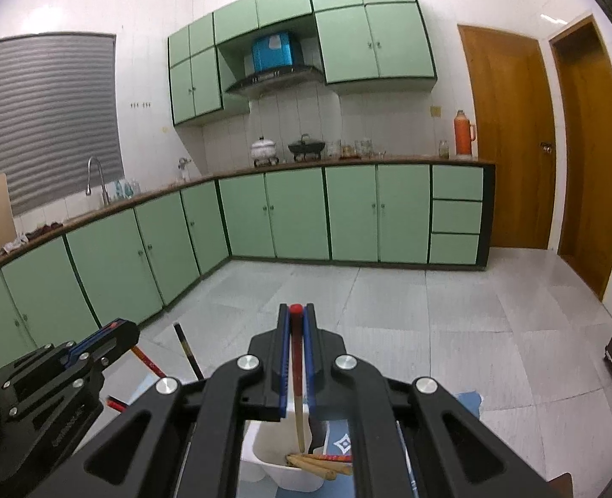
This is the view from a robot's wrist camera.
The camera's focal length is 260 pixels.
pixel x=115, y=166 camera depth ... 1.59m
distance camera to pixel x=431, y=163 ... 1.46m
straight-line distance pixel x=115, y=166 to pixel x=341, y=248 ... 1.92m
straight-line distance pixel x=308, y=75 to pixel x=270, y=24 ... 0.56m
pixel x=263, y=295 depth ... 1.69m
